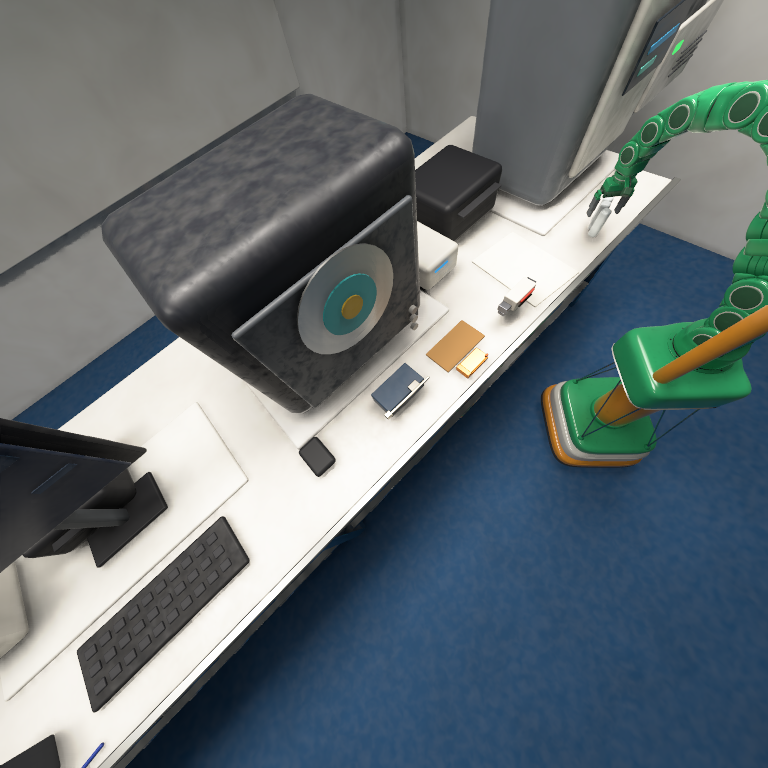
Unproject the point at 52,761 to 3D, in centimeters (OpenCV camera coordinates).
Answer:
(-91.8, 104.5, 77.4)

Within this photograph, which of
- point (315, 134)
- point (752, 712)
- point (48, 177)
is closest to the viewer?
point (315, 134)

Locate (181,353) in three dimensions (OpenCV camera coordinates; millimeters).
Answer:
(-958, -144, 1322)

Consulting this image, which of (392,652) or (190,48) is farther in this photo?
(190,48)

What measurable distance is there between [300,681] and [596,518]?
70.75 inches

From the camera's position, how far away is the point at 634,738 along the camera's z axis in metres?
1.21

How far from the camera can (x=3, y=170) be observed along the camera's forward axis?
1.59 m

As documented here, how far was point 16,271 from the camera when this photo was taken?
1928 mm

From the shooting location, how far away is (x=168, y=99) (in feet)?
6.06

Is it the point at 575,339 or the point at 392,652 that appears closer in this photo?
the point at 392,652

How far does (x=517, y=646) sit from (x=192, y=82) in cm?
387.7

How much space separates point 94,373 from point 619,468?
13.473 ft

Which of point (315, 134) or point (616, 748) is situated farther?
point (616, 748)

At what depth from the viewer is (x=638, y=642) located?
1.33m

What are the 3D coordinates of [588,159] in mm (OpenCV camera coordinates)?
(869, -954, 1188)

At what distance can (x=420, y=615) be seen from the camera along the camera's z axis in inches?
58.51

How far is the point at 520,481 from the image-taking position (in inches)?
65.77

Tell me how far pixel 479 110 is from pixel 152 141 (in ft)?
7.13

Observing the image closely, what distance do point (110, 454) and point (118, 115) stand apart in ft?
7.49

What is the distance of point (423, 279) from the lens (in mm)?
1185

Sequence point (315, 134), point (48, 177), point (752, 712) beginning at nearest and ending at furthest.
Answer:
point (315, 134) → point (752, 712) → point (48, 177)

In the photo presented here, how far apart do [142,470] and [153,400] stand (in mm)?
310

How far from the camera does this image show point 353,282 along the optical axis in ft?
2.27
